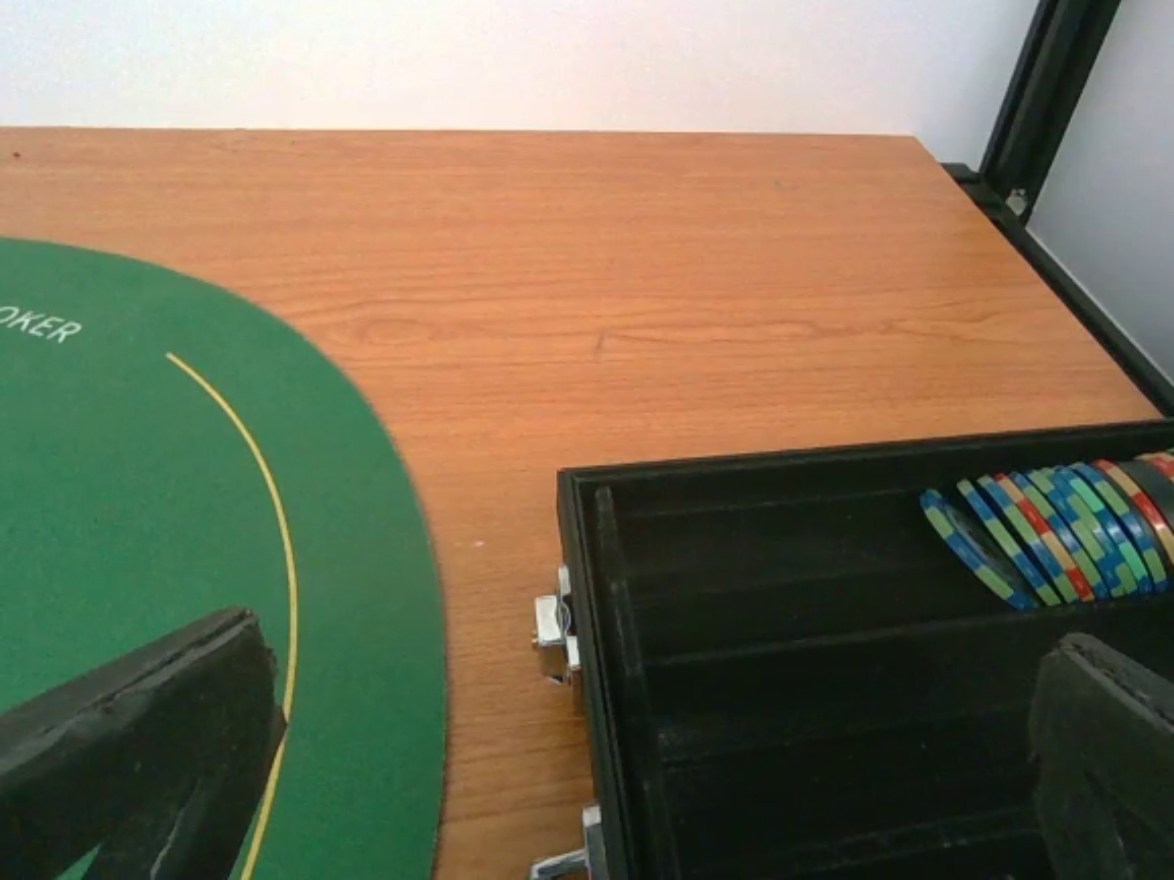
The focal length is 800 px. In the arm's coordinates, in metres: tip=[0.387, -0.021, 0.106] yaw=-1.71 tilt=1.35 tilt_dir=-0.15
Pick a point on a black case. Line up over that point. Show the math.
Black case: at (809, 687)
Going straight down, the gripper lands at: (637, 871)
Error right in the picture ≈ 0.039 m
Error up in the picture ≈ 0.047 m
Picture right, in the arm's axes = (cos(yaw), sin(yaw)) = (cos(-1.71), sin(-1.71)) = (-0.139, -0.990)
Picture up, in the arm's axes = (-sin(yaw), cos(yaw)) = (0.990, -0.139)
Move = error right * picture right + error up * picture up = 0.039 * (-0.139, -0.990) + 0.047 * (0.990, -0.139) = (0.041, -0.045) m
Target = tip + move = (0.387, -0.021) + (0.041, -0.045) = (0.428, -0.066) m
Length of the move = sqrt(0.041^2 + (-0.045)^2) = 0.061 m
Lined up to begin with (within 0.02 m)? 0.061 >= 0.02, so no
